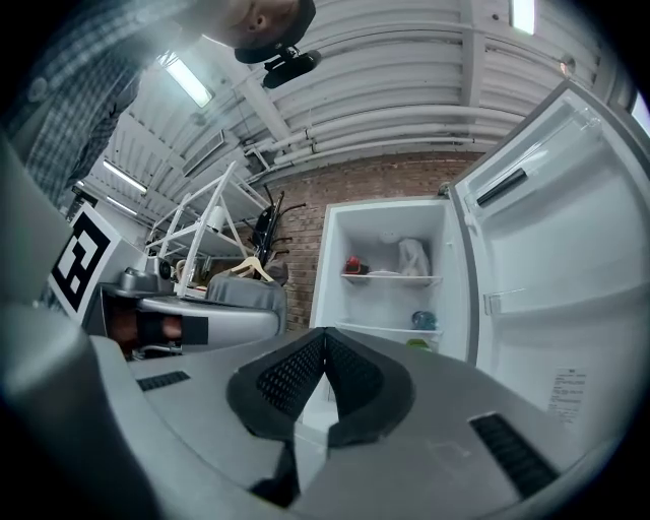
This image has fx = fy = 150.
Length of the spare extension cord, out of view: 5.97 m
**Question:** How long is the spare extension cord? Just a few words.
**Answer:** 5.97 m

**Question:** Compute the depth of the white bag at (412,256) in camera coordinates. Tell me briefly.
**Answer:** Somewhere near 64.7 cm.

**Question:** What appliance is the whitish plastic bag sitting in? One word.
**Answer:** Fridge

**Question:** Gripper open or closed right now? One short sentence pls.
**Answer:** The gripper is open.

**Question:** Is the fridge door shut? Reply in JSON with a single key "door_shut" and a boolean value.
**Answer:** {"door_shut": false}

